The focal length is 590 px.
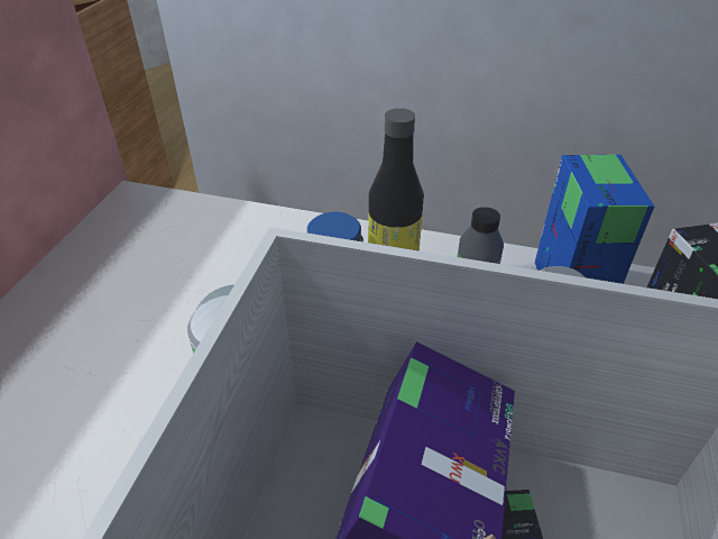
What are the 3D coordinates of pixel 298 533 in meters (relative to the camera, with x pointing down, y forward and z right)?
(0.225, 0.504, -0.051)

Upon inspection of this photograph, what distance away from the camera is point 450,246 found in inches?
31.23

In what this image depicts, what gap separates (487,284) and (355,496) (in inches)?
6.99

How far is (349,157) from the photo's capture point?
3.433 ft

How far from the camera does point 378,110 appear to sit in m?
0.972

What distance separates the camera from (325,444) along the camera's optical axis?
1.865 ft

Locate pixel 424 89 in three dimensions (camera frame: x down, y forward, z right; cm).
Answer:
(-28.1, 92.7, 10.3)

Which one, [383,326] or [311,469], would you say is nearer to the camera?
[383,326]

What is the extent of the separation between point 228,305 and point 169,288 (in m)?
0.363

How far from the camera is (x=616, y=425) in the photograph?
50.3cm

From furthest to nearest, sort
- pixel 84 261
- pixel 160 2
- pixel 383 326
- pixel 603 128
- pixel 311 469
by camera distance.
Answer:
pixel 160 2
pixel 603 128
pixel 84 261
pixel 311 469
pixel 383 326

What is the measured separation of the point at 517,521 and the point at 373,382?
0.560 feet

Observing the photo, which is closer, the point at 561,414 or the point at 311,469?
the point at 561,414

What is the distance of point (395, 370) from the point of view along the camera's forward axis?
0.529 m

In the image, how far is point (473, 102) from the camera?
920mm

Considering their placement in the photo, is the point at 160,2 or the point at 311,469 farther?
the point at 160,2

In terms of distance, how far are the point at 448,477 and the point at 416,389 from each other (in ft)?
0.244

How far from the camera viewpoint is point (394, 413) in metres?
0.426

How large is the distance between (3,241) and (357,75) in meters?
0.555

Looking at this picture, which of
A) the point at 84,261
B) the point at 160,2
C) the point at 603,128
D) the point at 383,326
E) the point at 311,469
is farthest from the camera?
the point at 160,2

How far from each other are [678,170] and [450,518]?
0.745 metres

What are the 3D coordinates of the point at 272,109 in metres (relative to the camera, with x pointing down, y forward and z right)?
(-0.276, 1.025, -0.150)

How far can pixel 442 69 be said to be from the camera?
898 millimetres
